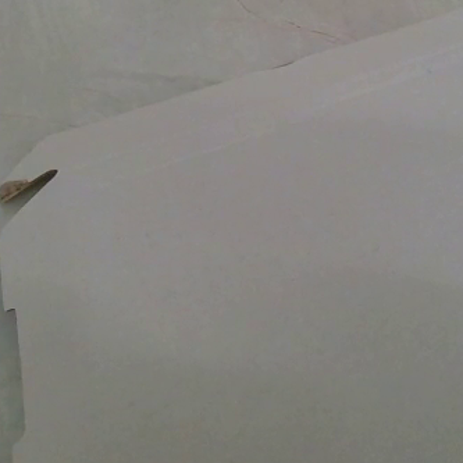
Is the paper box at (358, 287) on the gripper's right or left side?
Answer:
Right.
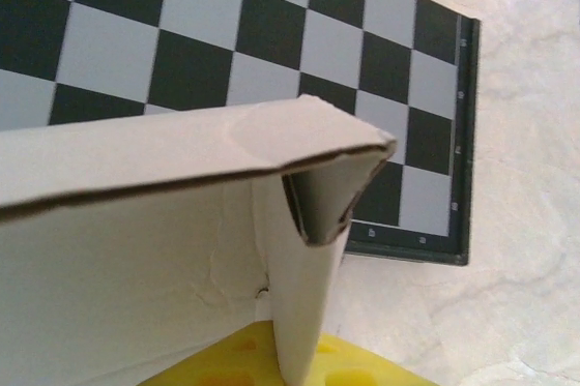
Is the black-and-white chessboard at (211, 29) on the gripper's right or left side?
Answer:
Left.
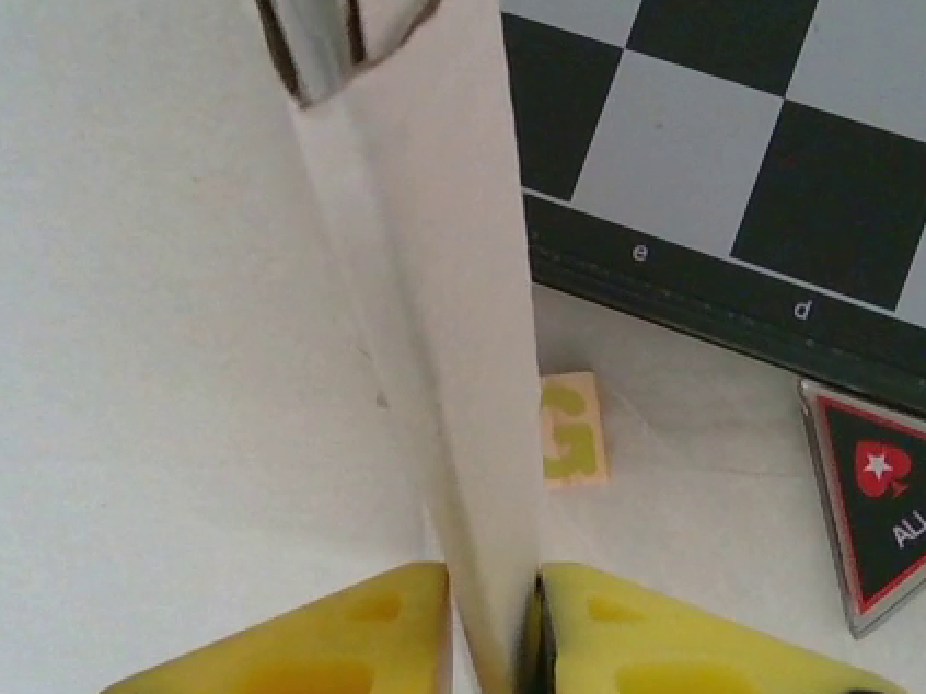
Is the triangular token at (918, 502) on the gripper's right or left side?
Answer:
Right.
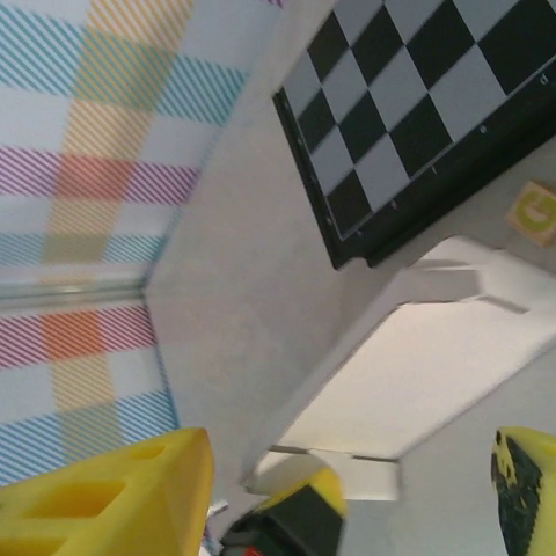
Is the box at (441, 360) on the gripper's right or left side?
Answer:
Right.
